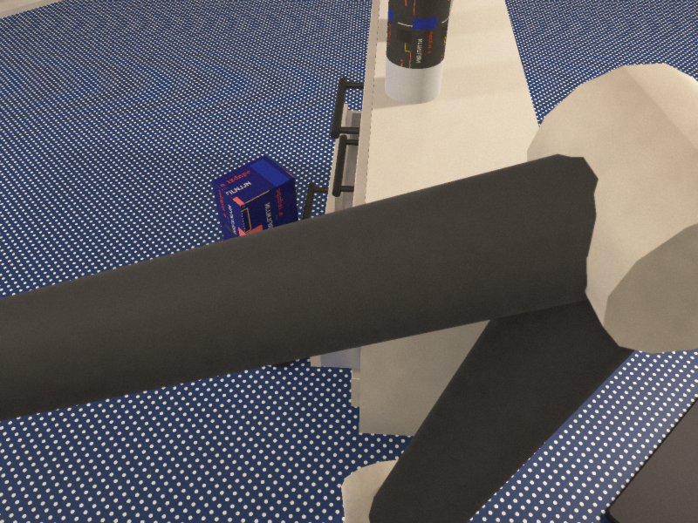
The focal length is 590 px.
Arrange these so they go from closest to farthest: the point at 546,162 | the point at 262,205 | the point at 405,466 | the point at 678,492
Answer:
the point at 546,162 < the point at 405,466 < the point at 678,492 < the point at 262,205

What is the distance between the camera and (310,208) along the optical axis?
2.773 ft

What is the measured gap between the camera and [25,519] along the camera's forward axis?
686mm

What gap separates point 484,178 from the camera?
0.295 m

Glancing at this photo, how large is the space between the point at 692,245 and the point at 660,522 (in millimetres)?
571

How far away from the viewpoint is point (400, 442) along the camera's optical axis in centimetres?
75.1

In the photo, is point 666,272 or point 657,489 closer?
point 666,272

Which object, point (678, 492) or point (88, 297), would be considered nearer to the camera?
point (88, 297)

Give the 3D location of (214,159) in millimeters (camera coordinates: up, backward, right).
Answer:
(200, -1162, -263)

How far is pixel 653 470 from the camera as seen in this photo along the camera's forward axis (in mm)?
712

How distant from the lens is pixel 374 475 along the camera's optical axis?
575 millimetres

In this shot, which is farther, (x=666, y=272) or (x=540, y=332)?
(x=540, y=332)

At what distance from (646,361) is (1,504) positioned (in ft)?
2.783

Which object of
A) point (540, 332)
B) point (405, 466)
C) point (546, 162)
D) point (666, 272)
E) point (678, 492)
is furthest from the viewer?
point (678, 492)

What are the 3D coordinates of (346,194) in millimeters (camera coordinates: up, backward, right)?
(103, -921, -3)

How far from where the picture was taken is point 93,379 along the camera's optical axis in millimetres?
327

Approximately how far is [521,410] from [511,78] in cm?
42.7

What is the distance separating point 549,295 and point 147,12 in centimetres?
164.0

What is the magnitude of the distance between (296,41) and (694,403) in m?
1.191

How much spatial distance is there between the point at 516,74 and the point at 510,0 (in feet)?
3.806

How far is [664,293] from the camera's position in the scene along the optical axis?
10.04 inches

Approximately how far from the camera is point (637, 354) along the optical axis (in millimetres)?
842

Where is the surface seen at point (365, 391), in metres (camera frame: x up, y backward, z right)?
(-0.151, -0.688, 0.019)
